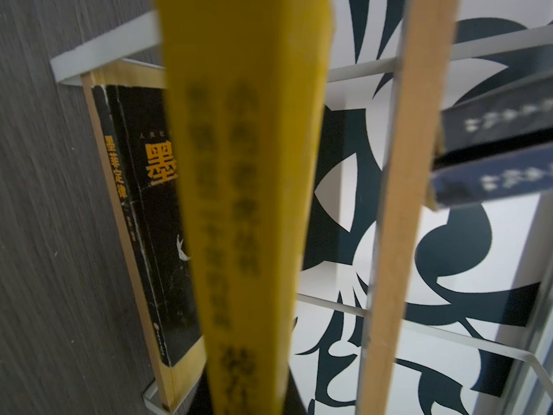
**Question:** what is distance between the spot at <21, 266> and the spot at <96, 338>
Answer in m.
**Answer:** about 0.08 m

**Question:** What distance separates the spot at <415, 356> from the camera? Answer in m.
**Answer:** about 0.41 m

**Question:** the depth at the spot at <21, 266>? Answer in m.
**Answer:** about 0.13 m

**Question:** Which of the spot at <155, 201> or the spot at <119, 248> is the shorter distance from the camera?
**Answer:** the spot at <155, 201>

**Question:** From this vantage point, how far off is the spot at <391, 274>? Answer in m.
**Answer:** about 0.09 m

**Question:** Which sits closer to the camera, the spot at <96, 338> or the spot at <338, 276>, in this frame?
**Answer:** the spot at <96, 338>

**Question:** how far between the spot at <391, 274> and the spot at <338, 276>
Answer in m.
**Answer:** about 0.35 m

**Question:** How far from the spot at <155, 201> is the spot at <415, 356>? Answer in m.
**Answer:** about 0.47 m

